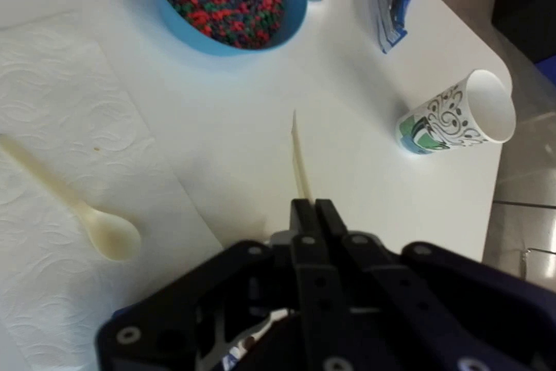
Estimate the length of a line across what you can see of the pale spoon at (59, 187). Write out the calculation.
Actual span ≈ 15.0 cm
Opposite edges: (0, 133), (135, 255)
Apparent span = √((135 - 0)² + (255 - 133)²) = 182 px
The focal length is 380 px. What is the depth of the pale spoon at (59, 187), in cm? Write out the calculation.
Depth = focal length · actual span / apparent span = 380 · 15.0 / 182 = 31.3 cm
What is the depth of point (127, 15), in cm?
38.2
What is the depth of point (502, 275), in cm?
10.9
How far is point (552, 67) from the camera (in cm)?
215.9
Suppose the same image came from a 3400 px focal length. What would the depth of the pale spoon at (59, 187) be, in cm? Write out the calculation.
Depth = focal length · actual span / apparent span = 3400 · 15.0 / 182 = 280.2 cm
